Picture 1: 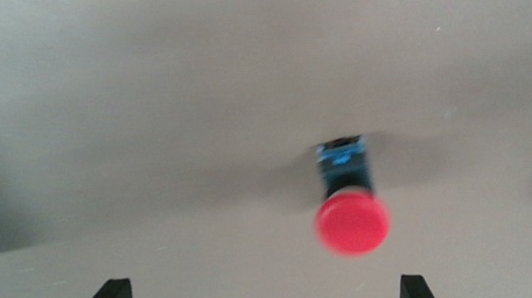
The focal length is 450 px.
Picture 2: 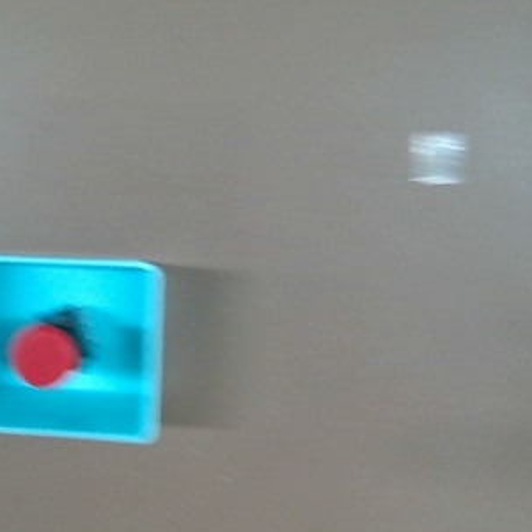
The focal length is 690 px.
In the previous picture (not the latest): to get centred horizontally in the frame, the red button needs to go left.
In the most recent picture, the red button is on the left.
